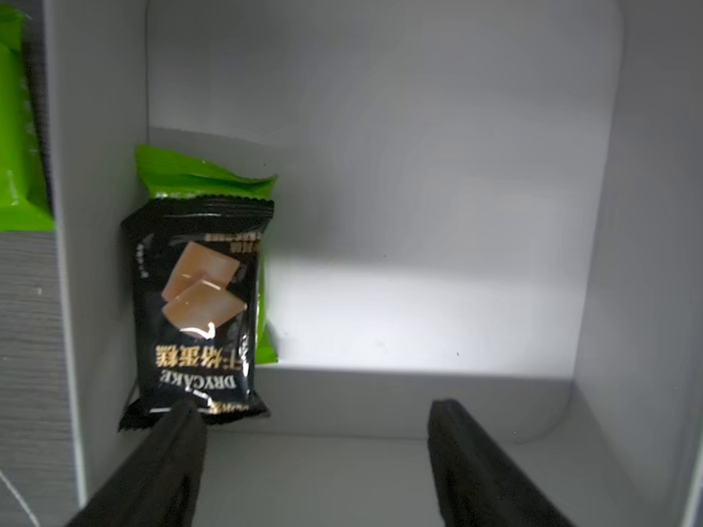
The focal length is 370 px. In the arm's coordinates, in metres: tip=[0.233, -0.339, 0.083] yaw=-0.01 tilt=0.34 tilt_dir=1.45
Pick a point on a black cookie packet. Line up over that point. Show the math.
Black cookie packet: pixel (196, 307)
Going straight down, the gripper lands at: (296, 326)
Gap right in the picture: about -0.033 m
Gap up in the picture: about 0.020 m
Picture right, in the arm's axes = (cos(yaw), sin(yaw)) = (cos(-0.01), sin(-0.01)) = (1.000, -0.010)
Picture up, in the arm's axes = (-sin(yaw), cos(yaw)) = (0.010, 1.000)
Move = gap right * picture right + gap up * picture up = -0.033 * (1.000, -0.010) + 0.020 * (0.010, 1.000) = (-0.033, 0.020) m
New position = tip + move = (0.233, -0.339) + (-0.033, 0.020) = (0.200, -0.319) m
Length of the move = sqrt((-0.033)^2 + 0.020^2) = 0.039 m
Lined up before moving (within 0.02 m)? 0.039 >= 0.02, so no
